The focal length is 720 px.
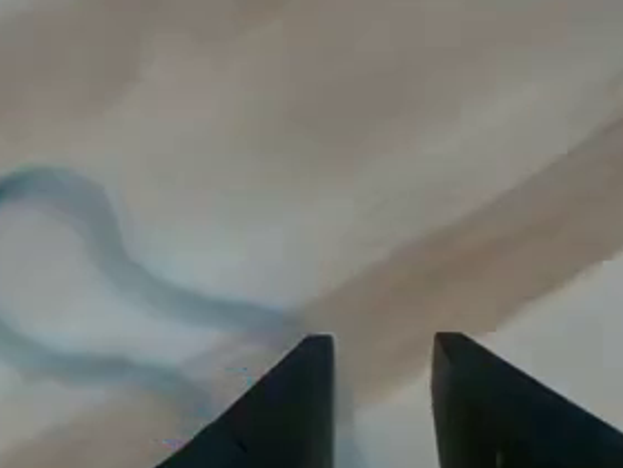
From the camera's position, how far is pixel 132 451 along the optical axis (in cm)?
15.6

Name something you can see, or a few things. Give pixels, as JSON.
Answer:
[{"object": "blue band", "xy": [30, 279]}]

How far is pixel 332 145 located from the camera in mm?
180

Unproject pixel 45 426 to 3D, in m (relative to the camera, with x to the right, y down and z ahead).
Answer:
(-0.058, 0.042, 0.156)

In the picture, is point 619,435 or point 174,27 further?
point 174,27

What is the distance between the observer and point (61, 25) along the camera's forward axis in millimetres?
185

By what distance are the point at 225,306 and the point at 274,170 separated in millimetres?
36

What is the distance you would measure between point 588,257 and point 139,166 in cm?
11.2

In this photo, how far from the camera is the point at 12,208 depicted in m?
0.170

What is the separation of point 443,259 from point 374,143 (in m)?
0.034

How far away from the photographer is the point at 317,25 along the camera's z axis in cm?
19.0

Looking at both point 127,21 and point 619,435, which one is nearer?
point 619,435

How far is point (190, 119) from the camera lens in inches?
7.07

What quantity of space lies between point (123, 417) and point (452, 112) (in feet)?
0.356

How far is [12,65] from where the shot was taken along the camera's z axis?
18.1 cm

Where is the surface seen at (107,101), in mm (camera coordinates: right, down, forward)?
(-50, -33, 180)

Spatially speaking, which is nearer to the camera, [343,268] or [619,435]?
[619,435]

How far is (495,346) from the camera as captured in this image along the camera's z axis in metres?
0.168
